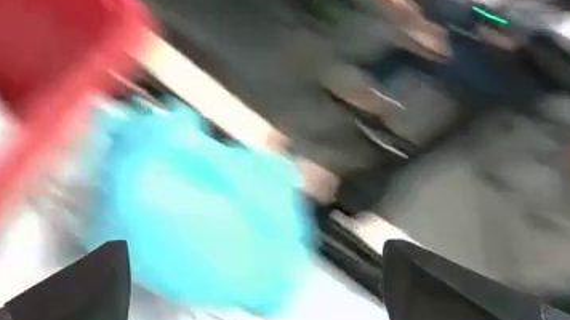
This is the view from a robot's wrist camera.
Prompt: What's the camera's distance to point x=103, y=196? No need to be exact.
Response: 0.49 meters

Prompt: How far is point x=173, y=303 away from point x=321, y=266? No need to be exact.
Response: 0.32 meters

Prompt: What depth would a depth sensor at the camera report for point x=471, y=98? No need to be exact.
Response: 0.63 meters

